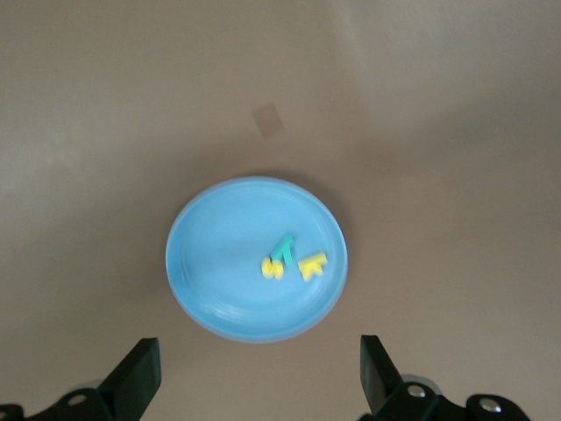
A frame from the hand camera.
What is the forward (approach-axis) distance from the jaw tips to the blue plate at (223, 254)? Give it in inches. 8.7 in
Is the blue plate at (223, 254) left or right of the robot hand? left
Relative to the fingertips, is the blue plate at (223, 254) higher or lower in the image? higher
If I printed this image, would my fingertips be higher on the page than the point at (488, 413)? yes
